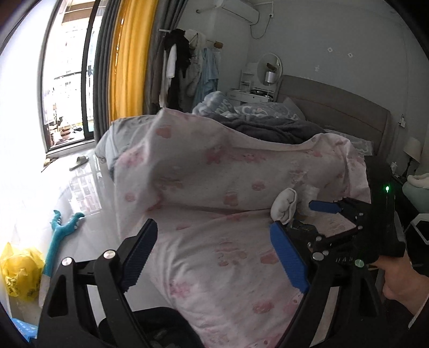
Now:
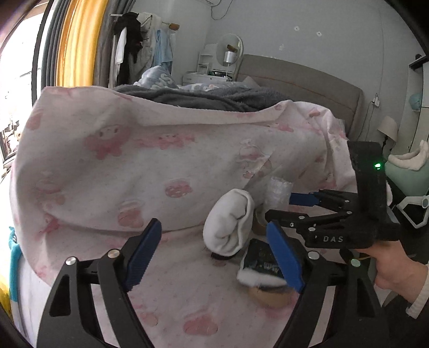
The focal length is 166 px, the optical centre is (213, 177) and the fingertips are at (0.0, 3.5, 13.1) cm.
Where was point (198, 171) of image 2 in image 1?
[268, 177]
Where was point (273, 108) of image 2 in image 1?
[310, 140]
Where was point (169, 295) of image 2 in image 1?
[252, 242]
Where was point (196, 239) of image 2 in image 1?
[265, 216]
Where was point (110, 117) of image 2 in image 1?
[219, 140]
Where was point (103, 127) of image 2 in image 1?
[216, 145]
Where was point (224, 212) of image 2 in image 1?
[283, 198]
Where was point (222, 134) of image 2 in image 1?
[280, 157]
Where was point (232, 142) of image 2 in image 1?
[286, 162]
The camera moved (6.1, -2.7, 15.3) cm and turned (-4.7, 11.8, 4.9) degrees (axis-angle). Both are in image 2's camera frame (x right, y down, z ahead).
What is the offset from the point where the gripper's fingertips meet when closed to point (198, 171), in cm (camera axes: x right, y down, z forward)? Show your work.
Match in image 1: (268, 177)
Lens distortion: too large to triangulate
Depth ≈ 19.2 cm
Right of the camera = (x − centre x) × depth ÷ focal length = (198 − 213) × 19.2 ÷ 166 = -1.7 cm
Down from the camera = (y − centre y) × depth ÷ focal length = (171 − 177) × 19.2 ÷ 166 = -0.7 cm
Offset = (right, down, depth) − fingertips = (-1.7, -0.7, 19.2) − (0.0, 3.5, 13.1) = (-1.7, -4.2, 6.1) cm
If I closed now, would that point be between the fingertips? no
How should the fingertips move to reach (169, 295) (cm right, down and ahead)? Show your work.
Match in image 1: (252, 242)
Lens distortion: too large to triangulate
Depth ≈ 12.4 cm
Right of the camera ≈ -4.2 cm
Down from the camera ≈ 11.3 cm
Offset = (right, down, depth) − fingertips = (-4.2, 11.3, 12.4) − (0.0, 3.5, 13.1) = (-4.2, 7.8, -0.7) cm
If I closed now, would that point be between the fingertips? no
